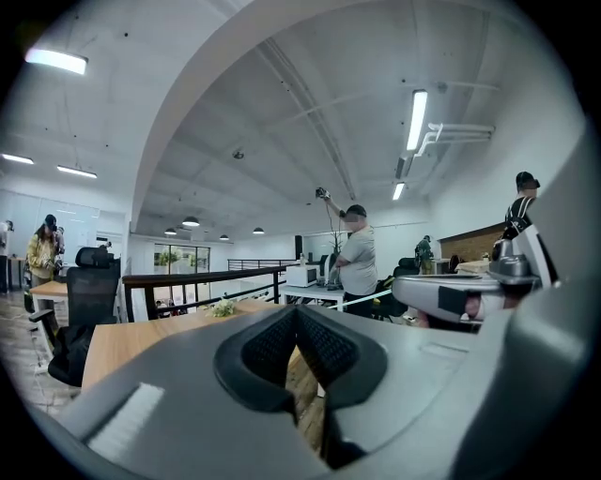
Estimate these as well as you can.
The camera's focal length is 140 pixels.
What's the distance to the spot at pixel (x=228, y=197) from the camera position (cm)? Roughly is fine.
Estimated at 551 cm.
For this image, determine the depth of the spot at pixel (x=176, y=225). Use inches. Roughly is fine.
About 225 in.
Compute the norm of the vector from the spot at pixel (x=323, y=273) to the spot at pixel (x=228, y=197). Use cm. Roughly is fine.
Roughly 525 cm in a straight line.
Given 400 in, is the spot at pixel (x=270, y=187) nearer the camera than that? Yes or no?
yes
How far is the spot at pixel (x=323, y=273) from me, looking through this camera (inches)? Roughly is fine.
It's roughly 83 in from the lens.
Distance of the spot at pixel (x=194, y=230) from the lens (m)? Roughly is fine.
Somewhere near 6.26 m.
